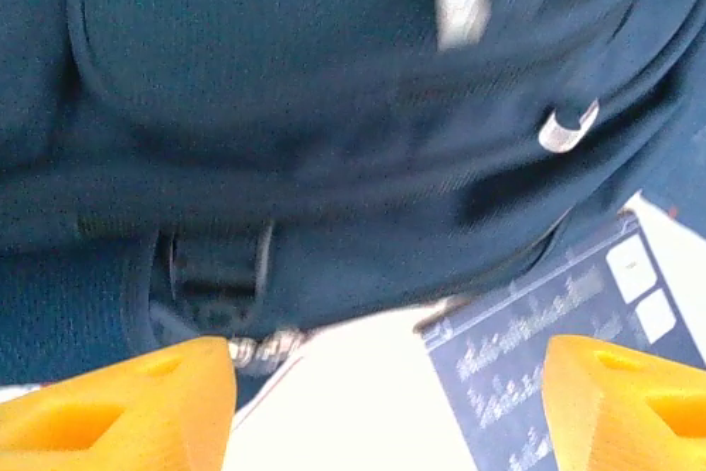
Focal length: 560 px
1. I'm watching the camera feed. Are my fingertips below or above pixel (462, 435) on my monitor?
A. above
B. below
A
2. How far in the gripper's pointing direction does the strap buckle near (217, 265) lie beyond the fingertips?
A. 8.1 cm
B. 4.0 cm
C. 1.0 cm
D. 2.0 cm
B
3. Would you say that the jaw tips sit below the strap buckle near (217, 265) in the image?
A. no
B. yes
B
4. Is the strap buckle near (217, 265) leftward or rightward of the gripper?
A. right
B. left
B
